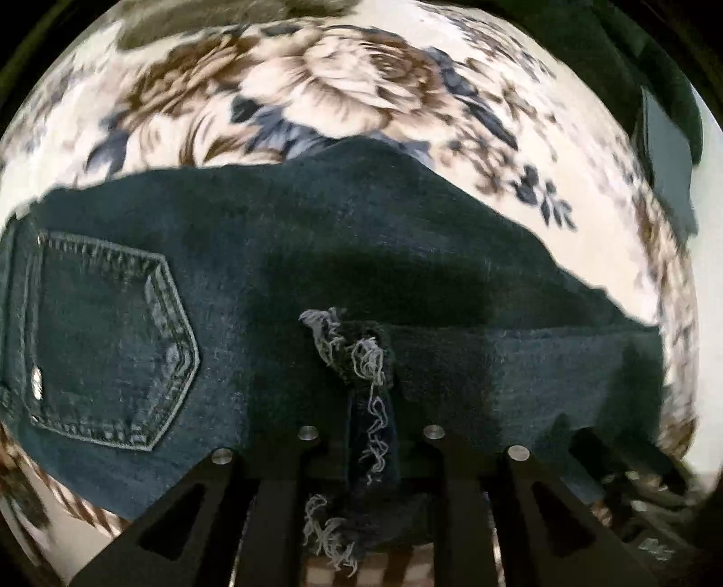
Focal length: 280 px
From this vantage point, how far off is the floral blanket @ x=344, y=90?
5.9 in

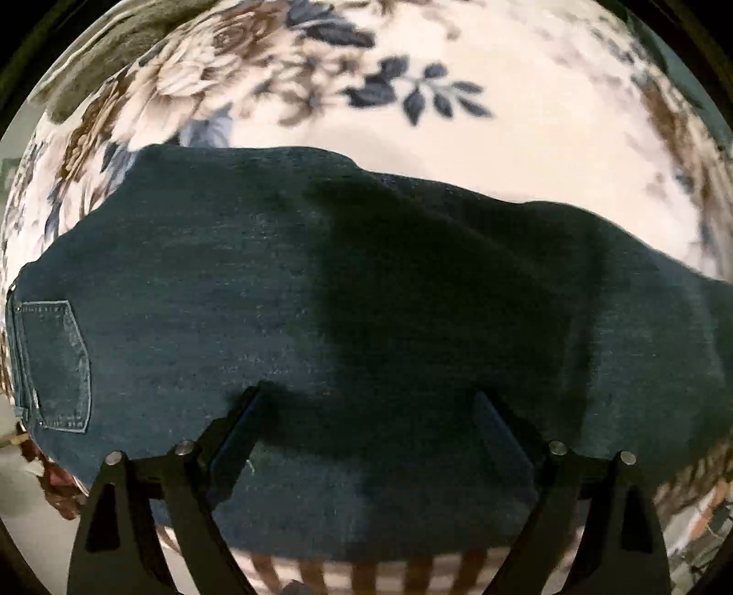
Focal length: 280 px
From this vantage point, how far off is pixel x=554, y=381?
3.9 in

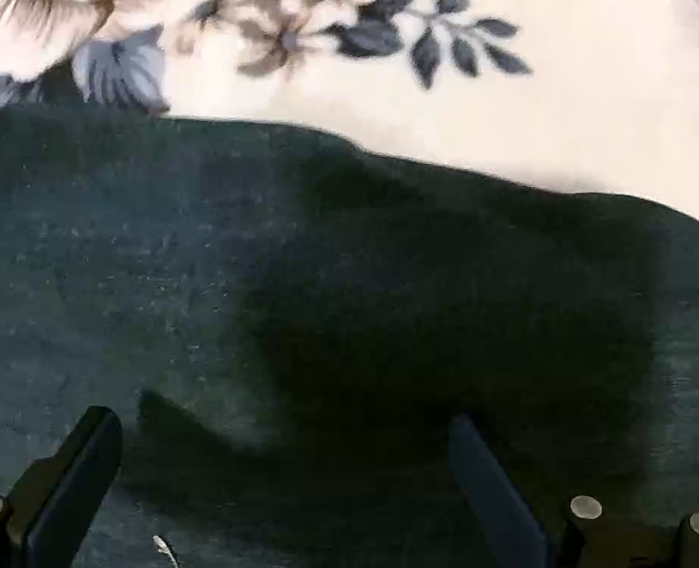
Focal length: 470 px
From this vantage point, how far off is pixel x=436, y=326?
4.5 in

